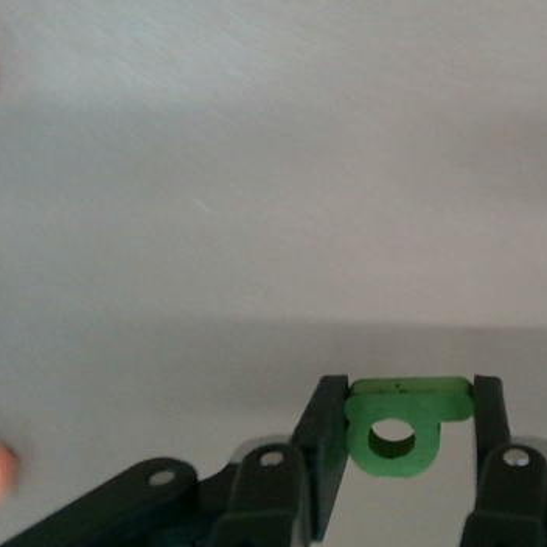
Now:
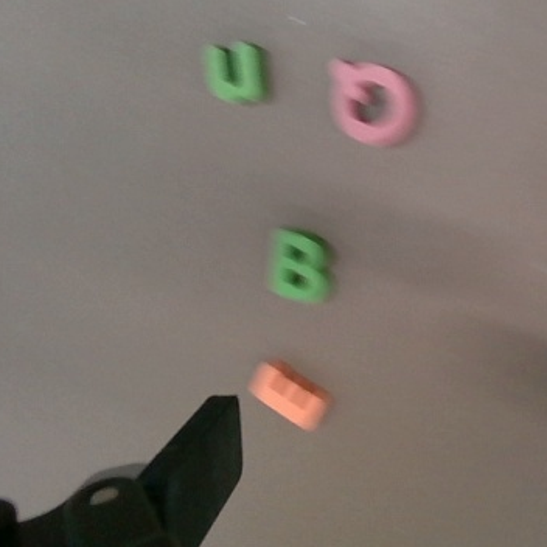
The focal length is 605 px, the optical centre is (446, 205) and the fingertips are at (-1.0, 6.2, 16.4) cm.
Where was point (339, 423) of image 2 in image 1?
[36, 486]
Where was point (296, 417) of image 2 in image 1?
out of view
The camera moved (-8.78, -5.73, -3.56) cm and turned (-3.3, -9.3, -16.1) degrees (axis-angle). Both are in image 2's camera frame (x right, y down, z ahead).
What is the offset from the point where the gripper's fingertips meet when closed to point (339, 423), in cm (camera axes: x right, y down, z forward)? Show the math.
In image 1: (36, 486)
Lens distortion: small
With the camera's turn undone = (36, 486) rotated by (3.3, 9.3, 16.1) degrees = (123, 324)
Parallax in x = 123 - 339 = -216 px
Pixels from centre = 123 - 446 = -323 px
Depth = (focal length * move right - pixels from centre * move ahead) / parallax = (605 * (-8.78) - (-323) * (-3.56)) / (-216) = (-5311.9 - 1149.88) / (-216) = -6461.78 / (-216) = 29.9 cm
Right of the camera = (x - centre x) * depth / focal length = (339 - 446) * 29.9 / 605 = -5.3 cm
Down from the camera = (y - centre y) * depth / focal length = (423 - 205) * 29.9 / 605 = 10.8 cm
From the fingertips = (right, down, depth) - fingertips = (-5.3, 10.8, 29.9) - (-1.0, 6.2, 16.4) = (-4.3, 4.6, 13.5) cm
If I closed now, would that point be between the fingertips? no
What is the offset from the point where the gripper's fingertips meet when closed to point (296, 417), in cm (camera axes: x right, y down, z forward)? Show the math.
In image 1: out of view, so can't triangulate
Estimated depth ~ 28.6 cm
Right of the camera = (x - centre x) * depth / focal length = (296 - 446) * 28.6 / 605 = -7.1 cm
Down from the camera = (y - centre y) * depth / focal length = (417 - 205) * 28.6 / 605 = 10.0 cm
From the fingertips = (right, down, depth) - fingertips = (-7.1, 10.0, 28.6) - (-1.0, 6.2, 16.4) = (-6.1, 3.8, 12.2) cm
If I closed now, would that point be between the fingertips? no
